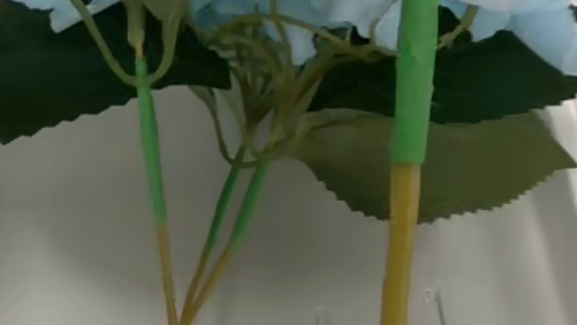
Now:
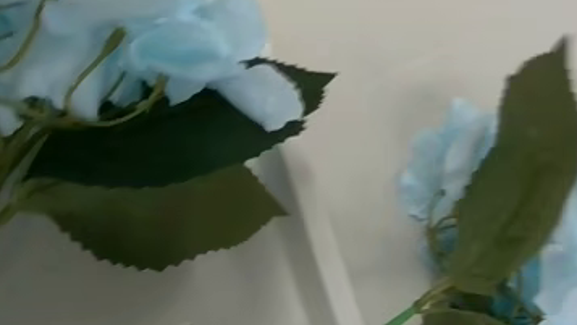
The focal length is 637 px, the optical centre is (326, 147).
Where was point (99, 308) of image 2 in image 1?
[346, 258]
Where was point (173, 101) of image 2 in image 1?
[476, 37]
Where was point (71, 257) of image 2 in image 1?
[321, 203]
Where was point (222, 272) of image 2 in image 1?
[471, 238]
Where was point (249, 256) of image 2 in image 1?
[501, 225]
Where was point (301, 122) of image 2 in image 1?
out of view
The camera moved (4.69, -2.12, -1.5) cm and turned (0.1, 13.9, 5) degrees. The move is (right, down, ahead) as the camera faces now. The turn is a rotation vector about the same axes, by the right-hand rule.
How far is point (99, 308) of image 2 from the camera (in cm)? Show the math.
In image 1: (346, 258)
Lens distortion: small
Corrected for the turn = (346, 258) rotated by (-0.1, -13.9, -5) degrees = (200, 266)
Disparity in x = 200 - 99 = 101 px
Pixels from centre = 200 - 326 = -126 px
Depth = (focal length * move right - pixels from centre * move ahead) / disparity = (637 * 4.69 - (-126) * (-1.5)) / 101 = (2987.53 - 189) / 101 = 2798.53 / 101 = 27.7 cm
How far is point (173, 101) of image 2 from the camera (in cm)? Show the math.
In image 1: (476, 37)
Lens distortion: small
Corrected for the turn = (476, 37) rotated by (-0.1, -13.9, -5) degrees = (309, 35)
Disparity in x = 309 - 173 = 136 px
Pixels from centre = 309 - 326 = -17 px
Depth = (focal length * move right - pixels from centre * move ahead) / disparity = (637 * 4.69 - (-17) * (-1.5)) / 136 = (2987.53 - 25.5) / 136 = 2962.03 / 136 = 21.8 cm
